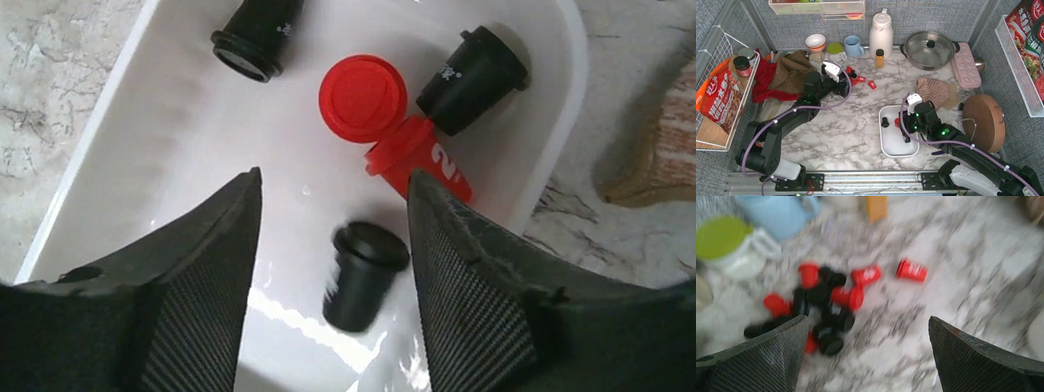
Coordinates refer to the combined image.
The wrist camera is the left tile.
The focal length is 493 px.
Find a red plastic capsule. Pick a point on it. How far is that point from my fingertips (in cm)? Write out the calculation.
Where the fingertips would meet: pixel (323, 185), depth ≈ 14.9 cm
Red plastic capsule: pixel (364, 100), depth ≈ 19.8 cm
Forward = object depth − fingertip depth = 19.8 − 14.9 = 4.9 cm
Right of the fingertips ≈ 1.5 cm
Down from the fingertips ≈ -2.8 cm
Total distance = √(forward² + right² + down²) = √(4.9² + 1.5² + (-2.8)²) = 5.8 cm
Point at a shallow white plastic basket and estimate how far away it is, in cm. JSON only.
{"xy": [177, 123], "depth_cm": 23.9}
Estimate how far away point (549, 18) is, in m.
0.178
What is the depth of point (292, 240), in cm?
24.3
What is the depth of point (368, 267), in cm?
20.8
